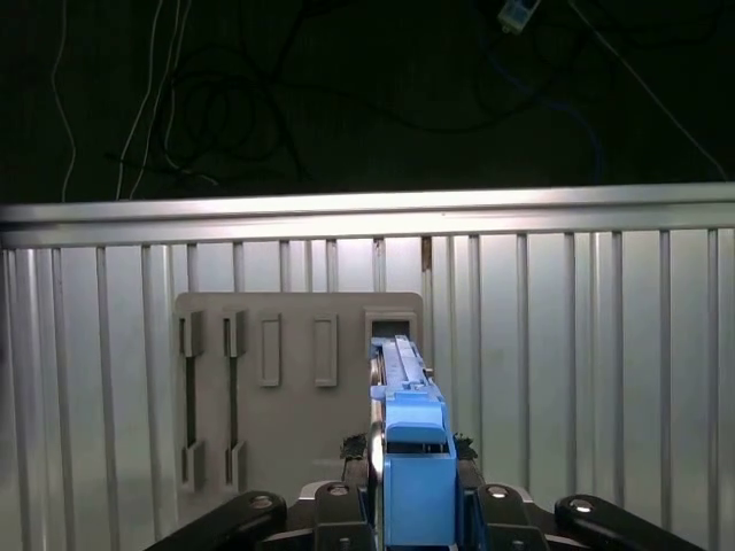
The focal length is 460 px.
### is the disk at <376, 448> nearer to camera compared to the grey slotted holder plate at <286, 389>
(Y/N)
Y

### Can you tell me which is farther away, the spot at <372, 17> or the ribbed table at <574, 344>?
the spot at <372, 17>

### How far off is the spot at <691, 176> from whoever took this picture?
117.1cm

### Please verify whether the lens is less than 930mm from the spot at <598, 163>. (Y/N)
N

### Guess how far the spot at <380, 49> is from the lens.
116.8cm

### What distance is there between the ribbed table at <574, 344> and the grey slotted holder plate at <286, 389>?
24.4cm

